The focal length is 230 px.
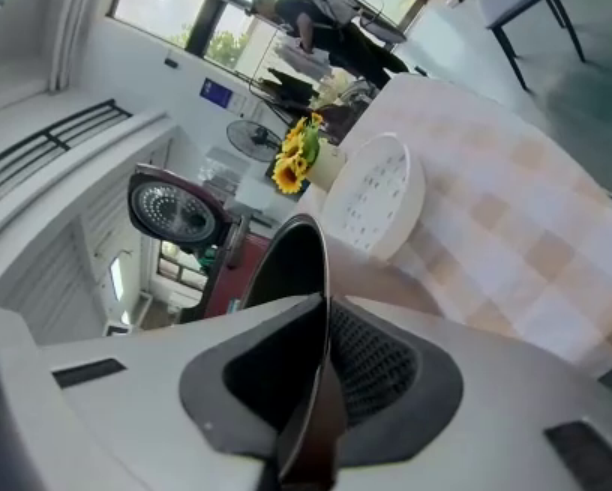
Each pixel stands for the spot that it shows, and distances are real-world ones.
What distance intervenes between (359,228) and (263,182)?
2.98m

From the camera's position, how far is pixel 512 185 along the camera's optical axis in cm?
16.8

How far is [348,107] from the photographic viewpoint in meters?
2.53

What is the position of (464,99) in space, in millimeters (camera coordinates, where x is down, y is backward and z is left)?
(-200, -235, -230)

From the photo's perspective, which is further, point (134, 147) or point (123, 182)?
point (123, 182)

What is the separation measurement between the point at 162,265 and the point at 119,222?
2957mm

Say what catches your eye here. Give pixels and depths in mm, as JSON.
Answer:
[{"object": "tray", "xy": [380, 197], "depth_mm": 347}]

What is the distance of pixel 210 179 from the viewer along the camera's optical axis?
3.26 m

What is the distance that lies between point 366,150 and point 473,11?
7.527 ft

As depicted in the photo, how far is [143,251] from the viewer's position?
506.6 centimetres

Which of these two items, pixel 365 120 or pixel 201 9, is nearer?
pixel 365 120

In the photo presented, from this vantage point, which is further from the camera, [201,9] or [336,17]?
[201,9]

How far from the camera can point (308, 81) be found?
2.41 meters

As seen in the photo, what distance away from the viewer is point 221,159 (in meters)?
3.11

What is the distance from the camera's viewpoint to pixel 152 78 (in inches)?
95.86

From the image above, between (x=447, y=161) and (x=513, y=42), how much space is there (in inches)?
60.46

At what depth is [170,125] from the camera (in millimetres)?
2821

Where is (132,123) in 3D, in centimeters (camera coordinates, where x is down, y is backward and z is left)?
(-141.8, -230.2, 230.7)
